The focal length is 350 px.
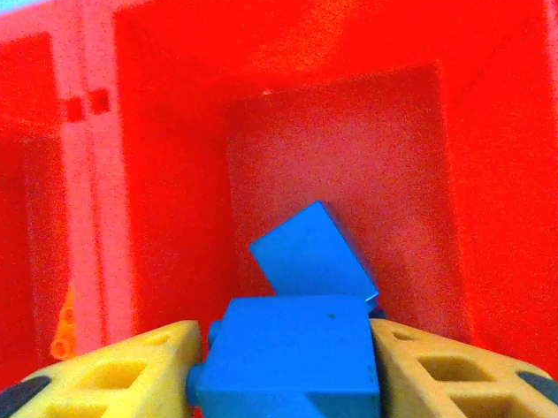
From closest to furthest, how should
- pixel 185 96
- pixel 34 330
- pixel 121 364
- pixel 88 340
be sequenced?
pixel 121 364 < pixel 88 340 < pixel 185 96 < pixel 34 330

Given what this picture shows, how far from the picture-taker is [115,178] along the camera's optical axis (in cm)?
9.6

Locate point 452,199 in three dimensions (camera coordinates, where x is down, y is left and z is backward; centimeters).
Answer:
(-0.4, -7.1, -14.2)

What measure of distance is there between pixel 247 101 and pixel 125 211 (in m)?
0.088

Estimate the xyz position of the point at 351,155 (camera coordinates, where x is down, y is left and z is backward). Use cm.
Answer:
(-2.4, -3.2, -15.2)

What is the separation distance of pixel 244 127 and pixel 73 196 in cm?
8.4

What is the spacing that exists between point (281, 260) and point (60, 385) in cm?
7.6

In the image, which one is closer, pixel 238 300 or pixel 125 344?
pixel 125 344

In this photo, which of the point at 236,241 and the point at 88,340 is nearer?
the point at 88,340

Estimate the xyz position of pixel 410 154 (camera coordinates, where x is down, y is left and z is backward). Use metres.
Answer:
(-0.023, -0.056, -0.147)

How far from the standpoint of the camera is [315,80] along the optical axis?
0.152 m

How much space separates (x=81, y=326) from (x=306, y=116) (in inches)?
4.64

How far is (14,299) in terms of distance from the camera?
6.99 inches

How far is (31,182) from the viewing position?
18.9 cm

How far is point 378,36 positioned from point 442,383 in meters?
0.112

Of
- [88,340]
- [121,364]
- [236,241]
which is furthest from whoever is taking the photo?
[236,241]

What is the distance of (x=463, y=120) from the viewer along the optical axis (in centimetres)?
12.8

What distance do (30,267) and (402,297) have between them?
0.630 feet

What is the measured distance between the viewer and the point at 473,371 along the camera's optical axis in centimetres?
6.8

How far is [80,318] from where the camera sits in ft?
0.319

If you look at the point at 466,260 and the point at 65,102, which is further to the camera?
the point at 466,260

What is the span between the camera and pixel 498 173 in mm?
107

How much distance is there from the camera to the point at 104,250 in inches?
3.78
